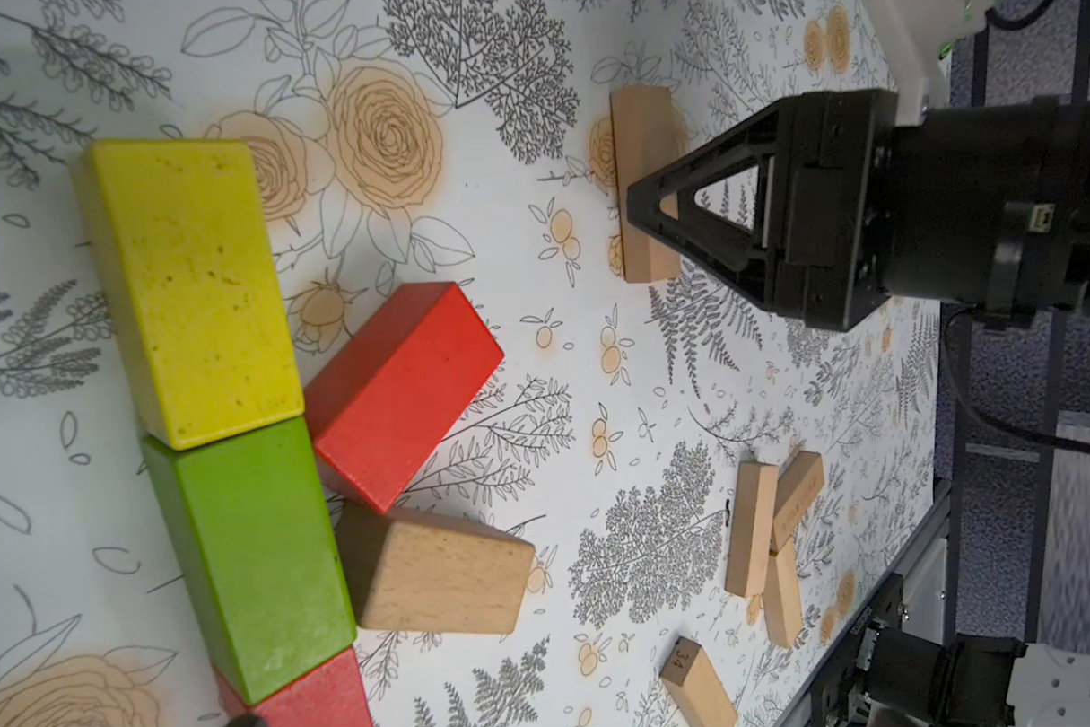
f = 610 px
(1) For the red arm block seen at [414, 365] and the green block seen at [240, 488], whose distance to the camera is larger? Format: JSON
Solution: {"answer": "red arm block"}
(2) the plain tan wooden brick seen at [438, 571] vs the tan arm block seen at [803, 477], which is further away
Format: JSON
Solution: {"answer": "tan arm block"}
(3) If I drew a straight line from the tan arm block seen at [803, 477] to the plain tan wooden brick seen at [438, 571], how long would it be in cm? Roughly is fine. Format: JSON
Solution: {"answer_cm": 30}
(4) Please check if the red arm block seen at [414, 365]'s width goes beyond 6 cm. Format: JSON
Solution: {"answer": false}
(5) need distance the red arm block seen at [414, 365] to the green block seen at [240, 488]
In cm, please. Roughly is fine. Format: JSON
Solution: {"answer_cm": 5}
